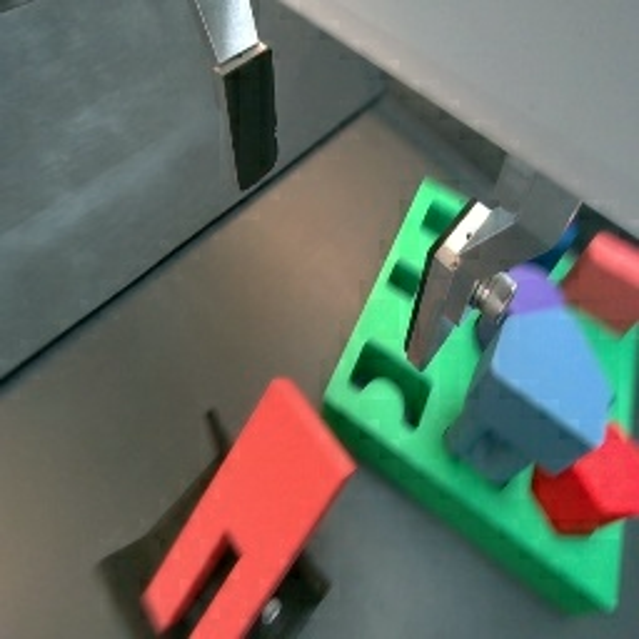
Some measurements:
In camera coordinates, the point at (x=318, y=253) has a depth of 43.8 cm.
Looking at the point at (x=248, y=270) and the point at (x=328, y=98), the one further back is the point at (x=328, y=98).
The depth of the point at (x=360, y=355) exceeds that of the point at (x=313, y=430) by 11.2 cm.
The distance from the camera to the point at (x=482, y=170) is 50.4 cm.
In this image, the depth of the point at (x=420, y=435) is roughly 30.6 cm.
